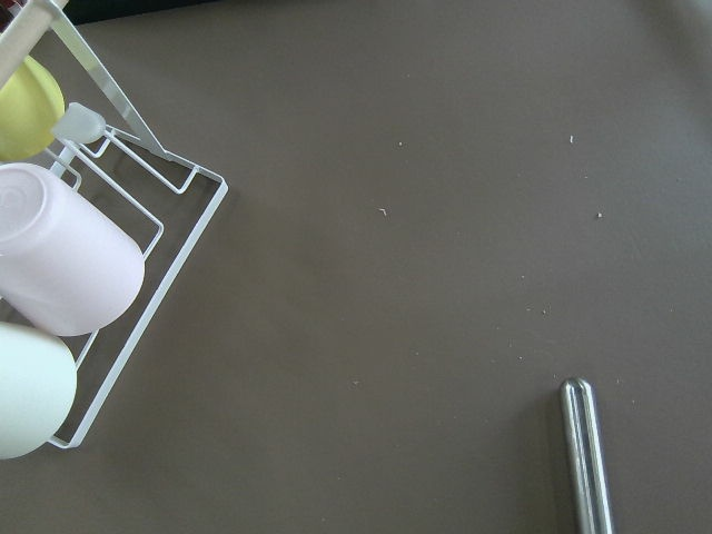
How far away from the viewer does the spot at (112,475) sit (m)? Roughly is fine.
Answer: ~0.36 m.
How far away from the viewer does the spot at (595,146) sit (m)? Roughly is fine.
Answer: ~0.44 m.
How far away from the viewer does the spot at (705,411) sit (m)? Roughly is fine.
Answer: ~0.38 m.
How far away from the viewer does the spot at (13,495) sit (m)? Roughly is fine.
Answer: ~0.36 m.
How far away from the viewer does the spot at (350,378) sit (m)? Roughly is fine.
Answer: ~0.39 m.
